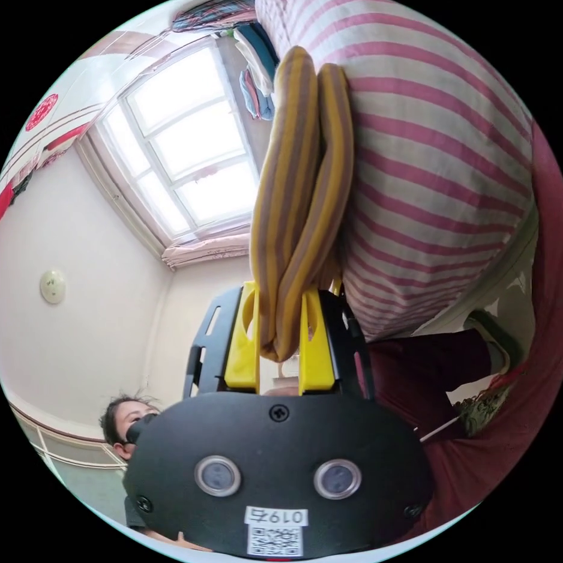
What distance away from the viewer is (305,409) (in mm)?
45

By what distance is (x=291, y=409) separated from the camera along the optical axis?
45 millimetres

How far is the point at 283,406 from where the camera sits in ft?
0.151

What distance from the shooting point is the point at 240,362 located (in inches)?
2.66

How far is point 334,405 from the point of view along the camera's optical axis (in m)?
0.045

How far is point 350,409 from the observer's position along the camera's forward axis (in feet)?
0.143

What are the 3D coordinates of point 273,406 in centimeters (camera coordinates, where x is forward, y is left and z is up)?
(4.6, 0.3, -4.0)

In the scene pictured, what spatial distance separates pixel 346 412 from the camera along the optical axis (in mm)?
43

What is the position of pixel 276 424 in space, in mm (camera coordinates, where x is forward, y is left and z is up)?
(41, 1, -44)

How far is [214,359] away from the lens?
0.067m

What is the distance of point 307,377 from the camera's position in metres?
0.063
